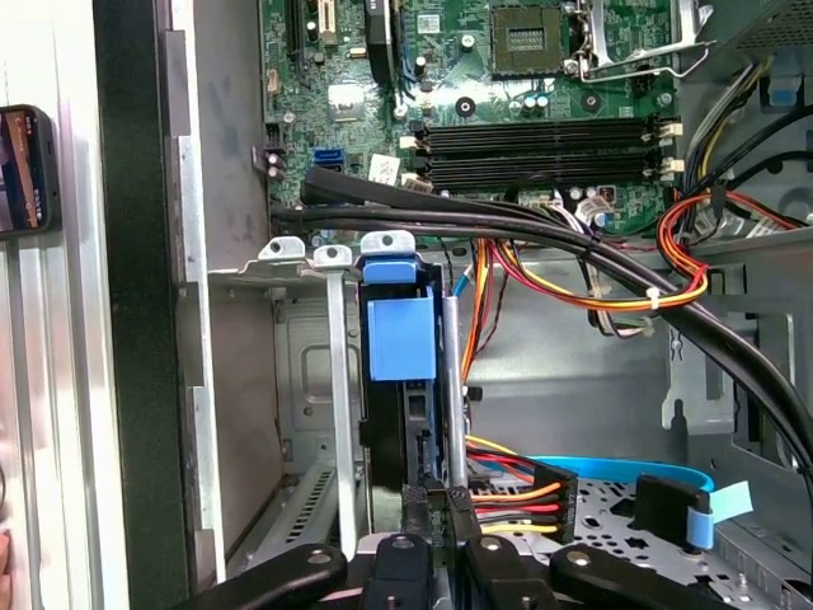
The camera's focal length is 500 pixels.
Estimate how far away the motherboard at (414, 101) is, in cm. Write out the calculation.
True size: about 23.7 cm
Endpoints: (264, 89), (673, 124)
Size in the image = sqrt((673 - 264)^2 + (124 - 89)^2) = 410 px
Depth = focal length * true size / size in the image = 500 * 23.7 / 410 = 28.9 cm
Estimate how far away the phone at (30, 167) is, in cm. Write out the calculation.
True size: about 7.8 cm
Endpoints: (30, 106), (30, 234)
Size in the image = 234 - 106 = 128 px
Depth = focal length * true size / size in the image = 500 * 7.8 / 128 = 30.5 cm
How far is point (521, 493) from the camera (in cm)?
16.9
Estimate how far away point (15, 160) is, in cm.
30.6
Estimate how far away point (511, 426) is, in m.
0.32
